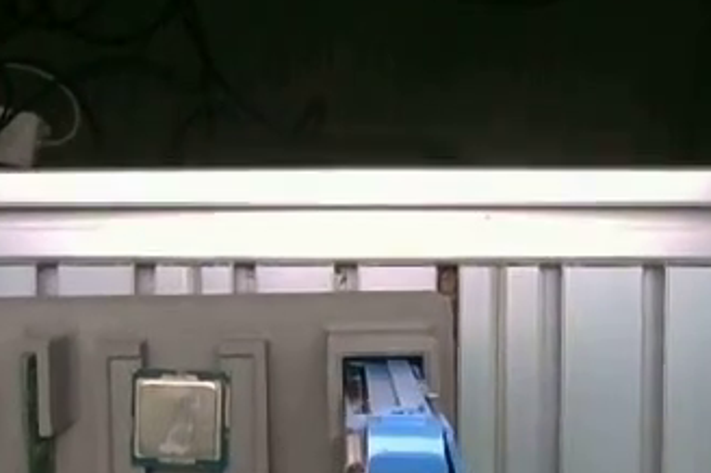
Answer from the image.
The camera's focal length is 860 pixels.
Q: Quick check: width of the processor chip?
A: about 34 millimeters
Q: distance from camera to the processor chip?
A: about 321 millimeters
